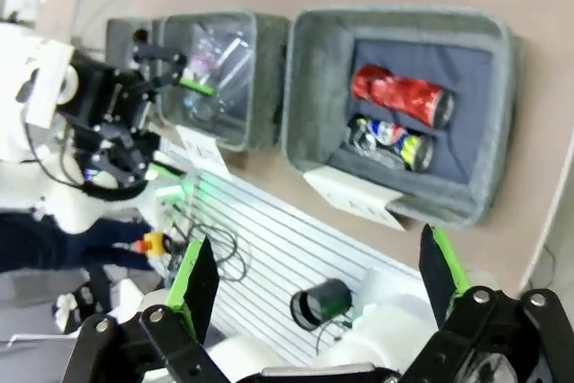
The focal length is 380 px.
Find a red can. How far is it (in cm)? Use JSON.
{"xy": [423, 99], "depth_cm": 43.1}
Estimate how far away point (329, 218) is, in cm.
59.3
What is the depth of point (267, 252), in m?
0.89
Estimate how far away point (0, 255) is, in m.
1.38
